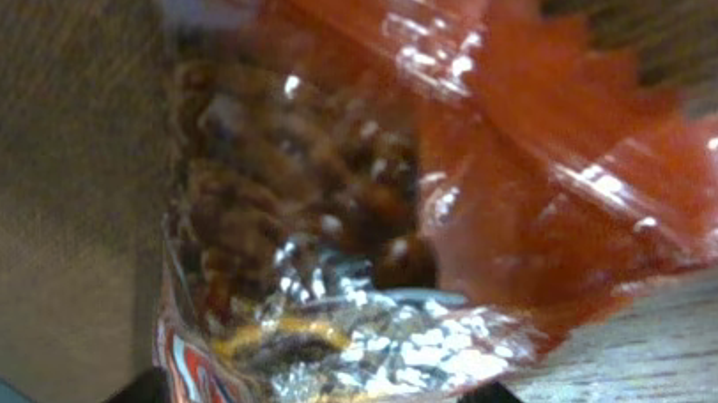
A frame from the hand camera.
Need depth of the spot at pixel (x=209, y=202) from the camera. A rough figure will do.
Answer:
6 cm.
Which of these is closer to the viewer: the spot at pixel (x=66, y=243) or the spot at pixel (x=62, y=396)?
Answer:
the spot at pixel (x=66, y=243)
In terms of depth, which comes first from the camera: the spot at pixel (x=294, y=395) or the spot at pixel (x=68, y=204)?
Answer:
Should be the spot at pixel (x=294, y=395).
